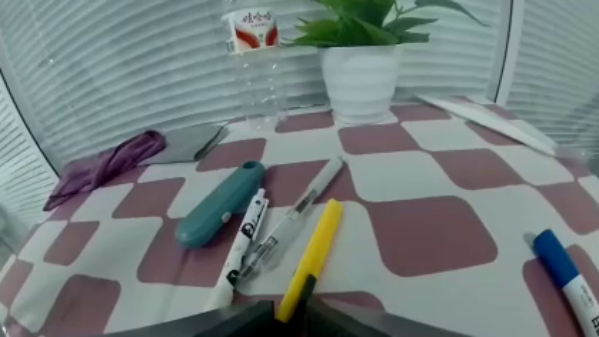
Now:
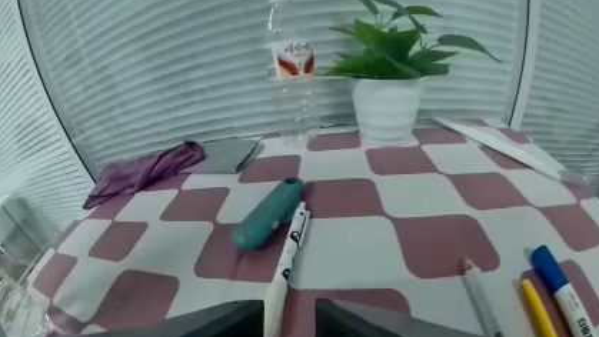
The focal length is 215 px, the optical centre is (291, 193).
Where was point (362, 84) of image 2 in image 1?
[332, 54]
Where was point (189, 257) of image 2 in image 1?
[134, 258]
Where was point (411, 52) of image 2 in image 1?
[385, 20]
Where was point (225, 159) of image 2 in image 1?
[185, 147]
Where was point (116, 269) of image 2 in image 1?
[65, 274]
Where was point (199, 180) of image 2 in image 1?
[156, 172]
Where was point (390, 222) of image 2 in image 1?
[365, 207]
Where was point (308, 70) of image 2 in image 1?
[270, 42]
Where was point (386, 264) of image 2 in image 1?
[360, 257]
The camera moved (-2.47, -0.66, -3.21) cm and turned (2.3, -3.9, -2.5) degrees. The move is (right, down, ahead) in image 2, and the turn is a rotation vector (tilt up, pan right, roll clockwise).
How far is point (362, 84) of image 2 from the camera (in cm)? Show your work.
Match in image 1: (332, 54)
Lens distortion: too large to triangulate
Estimated depth ≈ 25.3 cm
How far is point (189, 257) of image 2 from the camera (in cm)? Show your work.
Match in image 1: (134, 258)
Lens distortion: too large to triangulate
Estimated depth ≈ 19.2 cm
